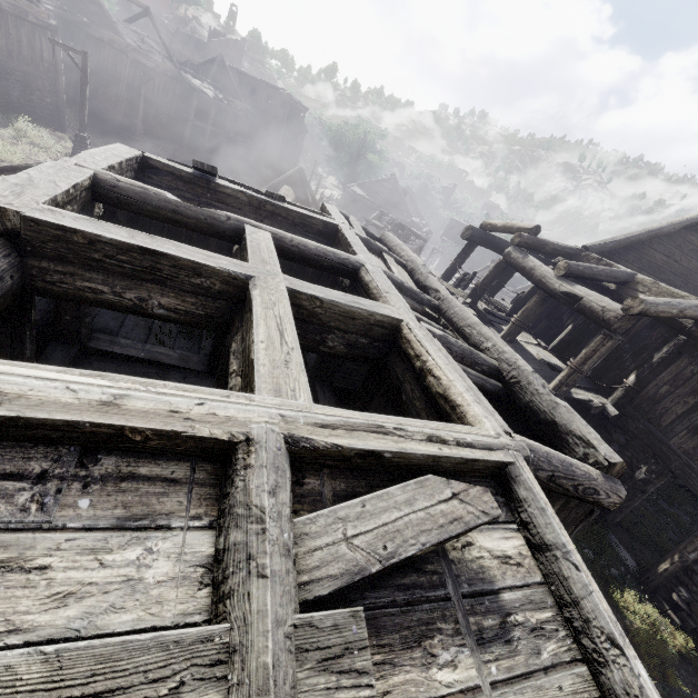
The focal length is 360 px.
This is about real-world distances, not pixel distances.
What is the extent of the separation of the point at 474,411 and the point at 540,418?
2.22 m

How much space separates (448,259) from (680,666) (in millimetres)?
51487

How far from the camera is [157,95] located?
31.4 m

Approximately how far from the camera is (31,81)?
20131 mm

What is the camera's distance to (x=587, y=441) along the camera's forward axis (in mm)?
4532

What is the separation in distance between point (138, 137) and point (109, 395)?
3703 cm

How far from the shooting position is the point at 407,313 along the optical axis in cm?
517

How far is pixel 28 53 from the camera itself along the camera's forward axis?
19.4m

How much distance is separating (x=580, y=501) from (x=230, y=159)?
45144 millimetres

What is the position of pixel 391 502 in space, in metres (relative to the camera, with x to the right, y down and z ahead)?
(0.27, 0.97, 2.24)

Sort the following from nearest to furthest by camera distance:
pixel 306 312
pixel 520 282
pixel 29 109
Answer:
pixel 306 312 → pixel 29 109 → pixel 520 282

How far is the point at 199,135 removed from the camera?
37.0 m

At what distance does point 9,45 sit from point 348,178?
4268 centimetres

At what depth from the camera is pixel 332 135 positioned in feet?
170

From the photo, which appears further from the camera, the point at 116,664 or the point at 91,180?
the point at 91,180

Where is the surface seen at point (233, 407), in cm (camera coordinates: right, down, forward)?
(-71, 36, 221)

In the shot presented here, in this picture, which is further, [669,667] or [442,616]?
[669,667]

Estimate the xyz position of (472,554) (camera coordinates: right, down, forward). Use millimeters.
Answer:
(847, 1400, 2433)

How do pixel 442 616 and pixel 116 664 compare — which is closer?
pixel 116 664

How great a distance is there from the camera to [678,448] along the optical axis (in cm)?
801

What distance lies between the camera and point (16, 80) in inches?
772

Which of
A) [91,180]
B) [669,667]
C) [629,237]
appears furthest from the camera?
[629,237]

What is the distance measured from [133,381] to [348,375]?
7.27 metres
